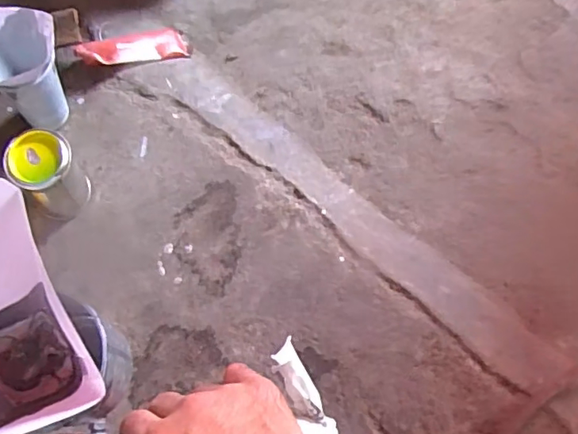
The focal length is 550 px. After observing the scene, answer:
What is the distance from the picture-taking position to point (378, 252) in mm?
719

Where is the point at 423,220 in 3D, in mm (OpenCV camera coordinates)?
(180, 6, 782)

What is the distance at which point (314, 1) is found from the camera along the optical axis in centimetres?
89.3

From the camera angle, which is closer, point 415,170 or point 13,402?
point 13,402

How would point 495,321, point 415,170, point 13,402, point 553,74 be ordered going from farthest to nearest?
point 553,74 → point 415,170 → point 495,321 → point 13,402

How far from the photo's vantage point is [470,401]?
0.65m

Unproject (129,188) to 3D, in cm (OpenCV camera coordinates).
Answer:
(-20.7, -3.7, 69.8)

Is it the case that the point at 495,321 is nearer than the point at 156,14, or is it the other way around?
the point at 495,321

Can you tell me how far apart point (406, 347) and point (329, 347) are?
90mm

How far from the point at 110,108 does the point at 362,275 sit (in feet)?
1.32

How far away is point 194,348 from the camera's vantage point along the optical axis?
63.8cm

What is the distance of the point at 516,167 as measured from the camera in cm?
82.2

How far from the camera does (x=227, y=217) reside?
2.295ft

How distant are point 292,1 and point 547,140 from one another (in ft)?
1.42

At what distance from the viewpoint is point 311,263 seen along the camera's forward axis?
0.69m

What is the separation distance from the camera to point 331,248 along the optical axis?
2.309 ft

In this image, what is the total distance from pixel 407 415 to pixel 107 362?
1.449 ft

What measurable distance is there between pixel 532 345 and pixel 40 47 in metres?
0.69

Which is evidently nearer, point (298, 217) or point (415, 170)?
point (298, 217)

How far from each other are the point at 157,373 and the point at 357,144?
0.42 metres

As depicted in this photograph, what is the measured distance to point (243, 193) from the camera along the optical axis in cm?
71.4

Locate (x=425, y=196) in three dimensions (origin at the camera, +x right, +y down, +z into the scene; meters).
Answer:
(0.185, -0.028, 0.794)

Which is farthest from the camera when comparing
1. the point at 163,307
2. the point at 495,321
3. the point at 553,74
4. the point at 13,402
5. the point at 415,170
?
the point at 553,74
